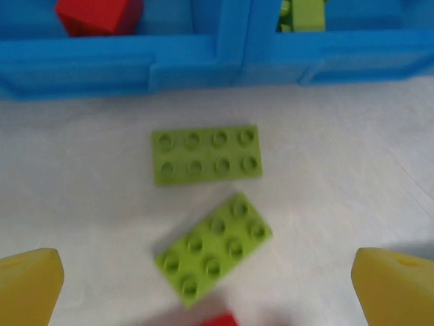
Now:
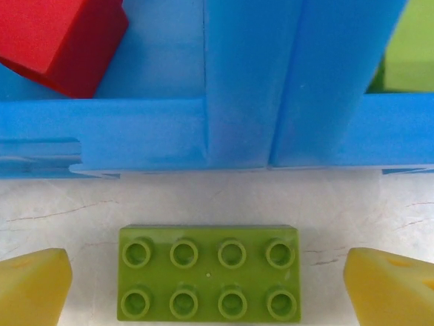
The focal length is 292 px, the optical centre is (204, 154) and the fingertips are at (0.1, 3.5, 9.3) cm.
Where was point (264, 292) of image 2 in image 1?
[241, 157]
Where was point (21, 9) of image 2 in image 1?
out of view
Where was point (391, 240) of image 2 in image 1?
[309, 135]
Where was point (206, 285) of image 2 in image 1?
[207, 157]
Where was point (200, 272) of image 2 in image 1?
[203, 150]
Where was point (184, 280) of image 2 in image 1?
[194, 155]
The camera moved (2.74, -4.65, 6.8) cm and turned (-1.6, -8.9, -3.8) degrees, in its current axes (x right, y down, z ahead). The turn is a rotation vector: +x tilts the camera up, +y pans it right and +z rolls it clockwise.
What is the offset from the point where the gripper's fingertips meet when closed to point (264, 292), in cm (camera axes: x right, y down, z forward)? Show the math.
In image 1: (241, 157)
Lens distortion: small
Without the rotation = (241, 157) rotated by (1.6, 8.9, 3.8) degrees = (288, 153)
Disparity in y = 153 - 292 = -139 px
Pixels from centre = 153 - 154 = -1 px
Depth = (focal length * move down - pixels from centre * move ahead) / disparity = (292 * (-4.65) - (-1) * 6.8) / (-139) = (-1357.8 - (-6.8)) / (-139) = -1351 / (-139) = 9.7 cm
Right of the camera = (x - centre x) * depth / focal length = (264 - 204) * 9.7 / 292 = 2.0 cm
Down from the camera = (y - centre y) * depth / focal length = (292 - 154) * 9.7 / 292 = 4.6 cm
Offset = (right, down, depth) - fingertips = (2.0, 4.6, 9.7) - (0.1, 3.5, 9.3) = (1.9, 1.1, 0.4) cm
Is that point where the fingertips would close? maybe
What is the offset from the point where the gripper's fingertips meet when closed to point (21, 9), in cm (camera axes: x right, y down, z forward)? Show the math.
In image 1: out of view, so can't triangulate
Depth ≈ 8.7 cm
Right of the camera = (x - centre x) * depth / focal length = (21 - 204) * 8.7 / 292 = -5.5 cm
Down from the camera = (y - centre y) * depth / focal length = (9 - 154) * 8.7 / 292 = -4.3 cm
Offset = (right, down, depth) - fingertips = (-5.5, -4.3, 8.7) - (0.1, 3.5, 9.3) = (-5.6, -7.8, -0.6) cm
Is that point where the fingertips would close? no
